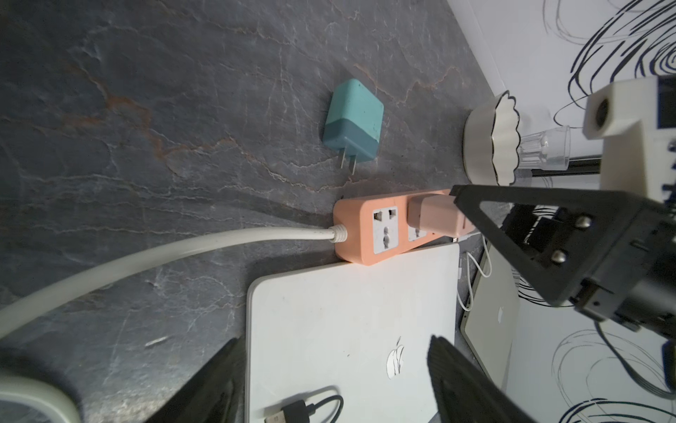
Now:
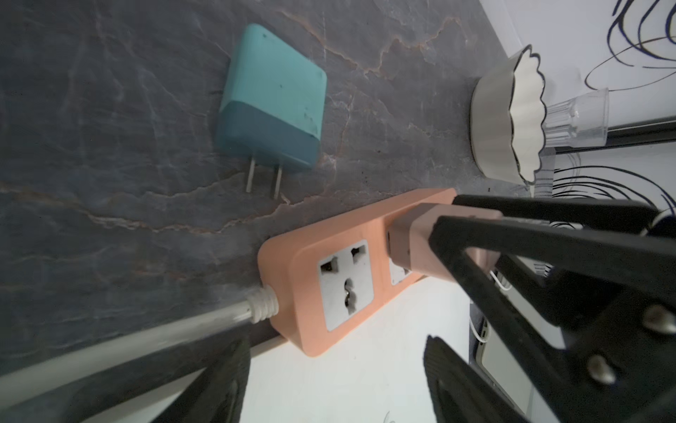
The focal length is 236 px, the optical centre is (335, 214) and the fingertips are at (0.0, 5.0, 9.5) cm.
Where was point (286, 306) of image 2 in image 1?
[352, 235]
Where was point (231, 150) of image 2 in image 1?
[333, 145]
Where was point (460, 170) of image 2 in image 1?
[454, 177]
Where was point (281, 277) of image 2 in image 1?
[353, 215]
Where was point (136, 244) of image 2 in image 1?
[284, 190]
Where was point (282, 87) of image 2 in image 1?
[365, 113]
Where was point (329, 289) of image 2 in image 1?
[376, 229]
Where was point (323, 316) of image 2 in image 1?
[372, 243]
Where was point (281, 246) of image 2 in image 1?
[350, 202]
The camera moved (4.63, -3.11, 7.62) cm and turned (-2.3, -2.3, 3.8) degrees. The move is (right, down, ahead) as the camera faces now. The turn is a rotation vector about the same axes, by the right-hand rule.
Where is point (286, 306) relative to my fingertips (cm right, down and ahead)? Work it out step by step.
Match in image 1: (352, 235)
Lens distortion: small
Corrected for the turn = (352, 235) rotated by (2.3, 2.3, -3.8) degrees = (363, 224)
Disparity in y = 224 - 306 = -82 px
Pixels from centre = 224 - 214 = 10 px
Depth = (focal length * move down - pixels from centre * move ahead) / disparity = (236 * (-3.11) - 10 * 7.62) / (-82) = (-733.96 - 76.2) / (-82) = -810.16 / (-82) = 9.9 cm
Right of the camera: about -2.0 cm
Down from the camera: about 3.6 cm
Offset = (right, down, depth) - fingertips = (-2.0, 3.6, 9.9) - (0.0, 5.0, 9.5) = (-2.0, -1.4, 0.4) cm
Between the fingers? maybe
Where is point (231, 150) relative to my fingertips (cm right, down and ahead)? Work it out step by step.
Match in image 1: (333, 145)
Lens distortion: small
Corrected for the turn = (333, 145) rotated by (2.3, 2.3, -3.8) degrees = (338, 135)
Disparity in x = 338 - 231 = 107 px
Pixels from centre = 338 - 335 = 3 px
Depth = (focal length * move right - pixels from centre * move ahead) / disparity = (236 * 4.63 - 3 * 7.62) / 107 = (1092.68 - 22.86) / 107 = 1069.82 / 107 = 10.0 cm
Right of the camera: about -4.4 cm
Down from the camera: about -2.5 cm
Offset = (right, down, depth) - fingertips = (-4.4, -2.5, 10.0) - (0.0, 5.0, 9.5) = (-4.4, -7.5, 0.5) cm
Between the fingers? no
